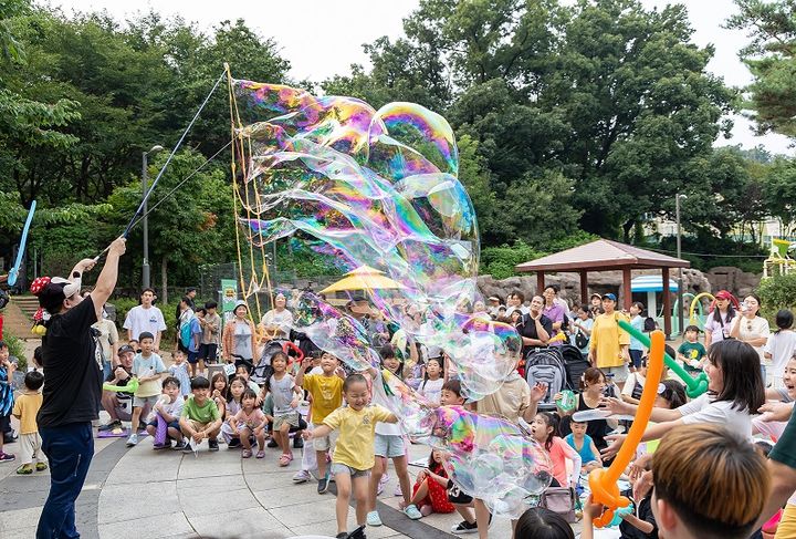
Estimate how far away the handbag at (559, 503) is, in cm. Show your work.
Edges: (539, 504), (574, 504)
Physical size ≈ 26.3 cm
Size in pixels = 574 - 539 = 35 px
Focal length ≈ 710 px
Distance from the camera = focal length · physical size / size in pixels = 710 · 26.3 / 35 = 533.5 cm
